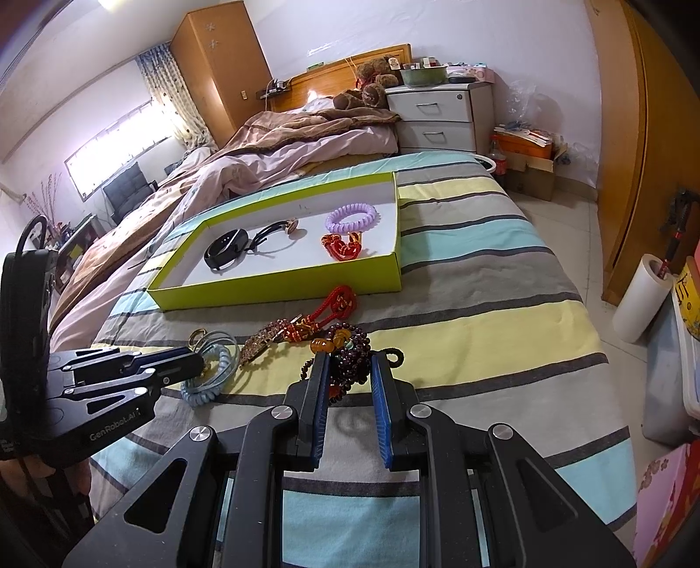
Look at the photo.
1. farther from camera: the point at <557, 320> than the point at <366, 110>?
No
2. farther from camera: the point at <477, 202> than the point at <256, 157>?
No
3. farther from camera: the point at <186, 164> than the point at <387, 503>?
Yes
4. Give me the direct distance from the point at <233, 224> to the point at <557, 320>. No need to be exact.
It's about 384 millimetres.
